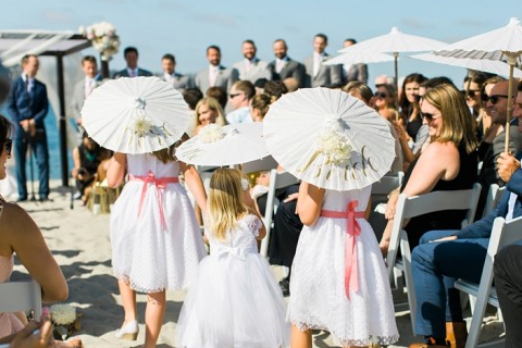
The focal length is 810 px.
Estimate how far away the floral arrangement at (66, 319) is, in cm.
540.6
